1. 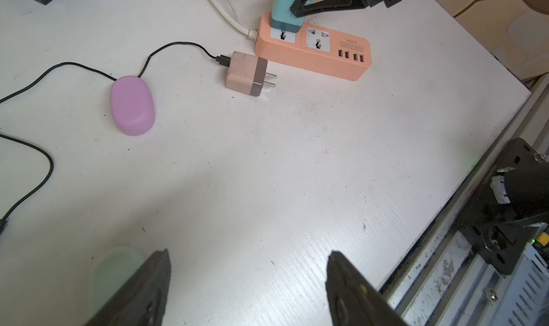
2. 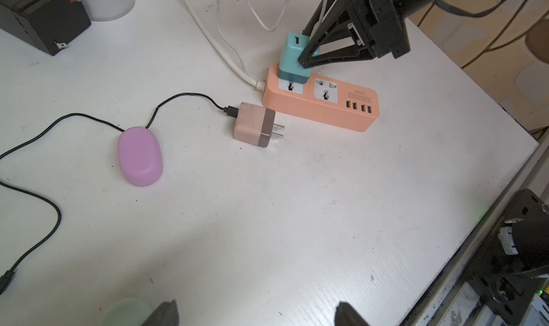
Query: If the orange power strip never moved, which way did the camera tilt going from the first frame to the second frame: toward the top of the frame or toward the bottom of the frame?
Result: Toward the top of the frame.
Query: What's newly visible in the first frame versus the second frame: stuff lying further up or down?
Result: Down.
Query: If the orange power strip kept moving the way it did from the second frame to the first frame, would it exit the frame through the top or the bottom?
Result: The top.
